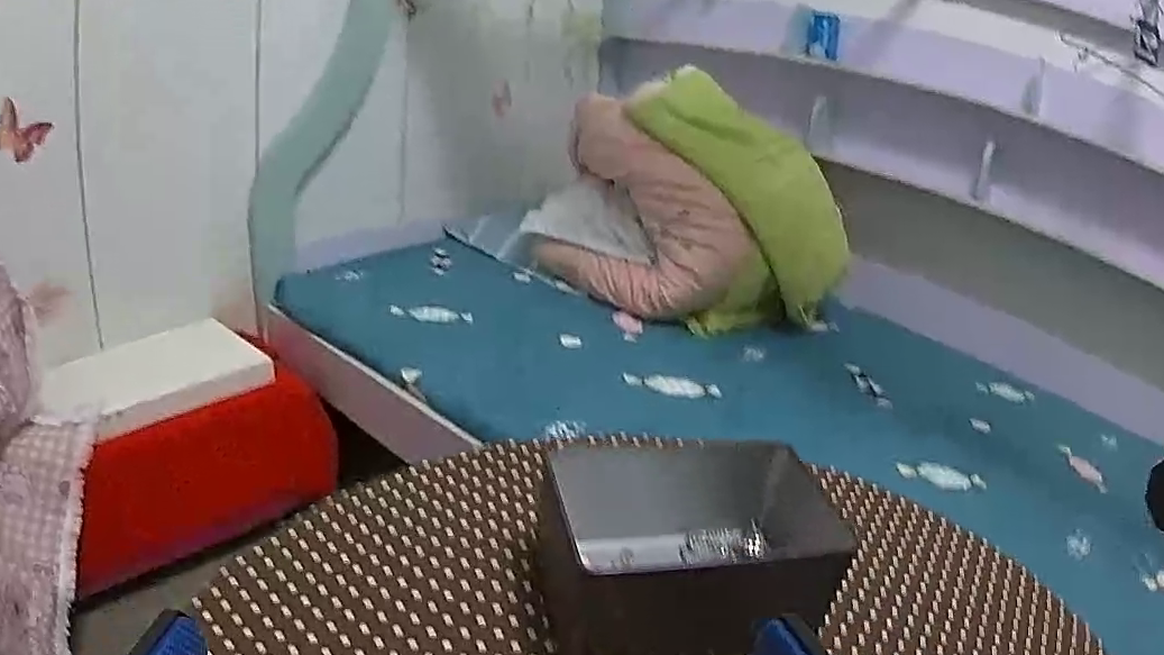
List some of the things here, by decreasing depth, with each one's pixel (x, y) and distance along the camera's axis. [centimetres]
1. blue small box: [823, 35]; 136.4 cm
2. pink blanket: [700, 244]; 132.1 cm
3. green blanket: [786, 202]; 130.5 cm
4. red storage ottoman: [157, 494]; 115.1 cm
5. silver hair clip: [722, 546]; 38.2 cm

